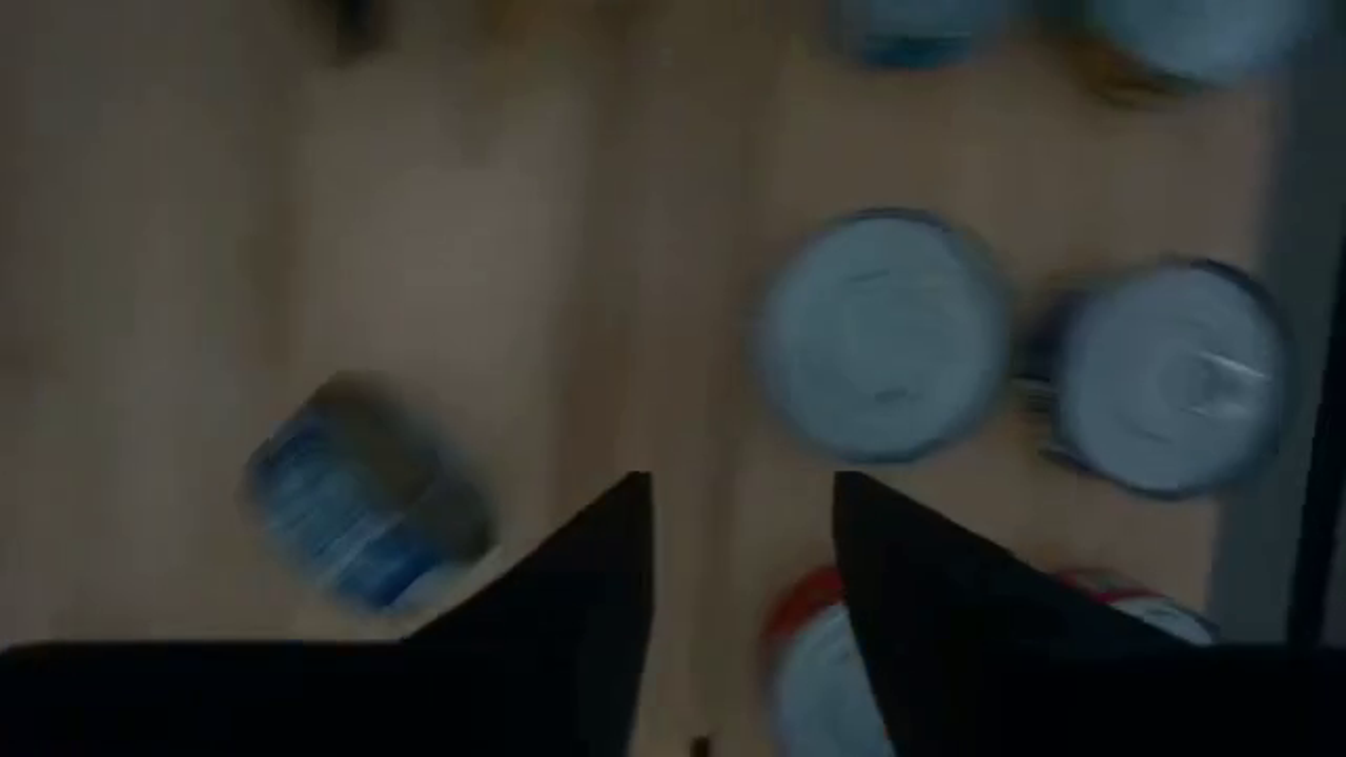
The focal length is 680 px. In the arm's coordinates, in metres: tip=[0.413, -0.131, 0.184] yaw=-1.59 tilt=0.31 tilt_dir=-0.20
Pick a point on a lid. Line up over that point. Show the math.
Lid: pixel (886, 339)
Where the gripper would land: (673, 400)
Offset right in the picture: about 0.069 m
Offset up in the picture: about 0.026 m
Picture right, in the arm's axes = (cos(yaw), sin(yaw)) = (cos(-1.59), sin(-1.59)) = (-0.019, -1.000)
Picture up, in the arm's axes = (-sin(yaw), cos(yaw)) = (1.000, -0.019)
Move = offset right * picture right + offset up * picture up = 0.069 * (-0.019, -1.000) + 0.026 * (1.000, -0.019) = (0.025, -0.069) m
Target = tip + move = (0.413, -0.131) + (0.025, -0.069) = (0.438, -0.200) m
Distance to move = sqrt(0.025^2 + (-0.069)^2) = 0.073 m
Lined up before the move (within 0.02 m)? 0.073 >= 0.02, so no
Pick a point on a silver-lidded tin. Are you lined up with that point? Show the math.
Silver-lidded tin: pixel (366, 495)
Where the gripper would land: (673, 400)
Offset right in the picture: about -0.102 m
Offset up in the picture: about -0.023 m
Picture right, in the arm's axes = (cos(yaw), sin(yaw)) = (cos(-1.59), sin(-1.59)) = (-0.019, -1.000)
Picture up, in the arm's axes = (-sin(yaw), cos(yaw)) = (1.000, -0.019)
Move = offset right * picture right + offset up * picture up = -0.102 * (-0.019, -1.000) + (-0.023) * (1.000, -0.019) = (-0.021, 0.102) m
Target = tip + move = (0.413, -0.131) + (-0.021, 0.102) = (0.392, -0.029) m
Distance to move = sqrt((-0.021)^2 + 0.102^2) = 0.104 m
Lined up (within 0.02 m)? 0.104 >= 0.02, so no
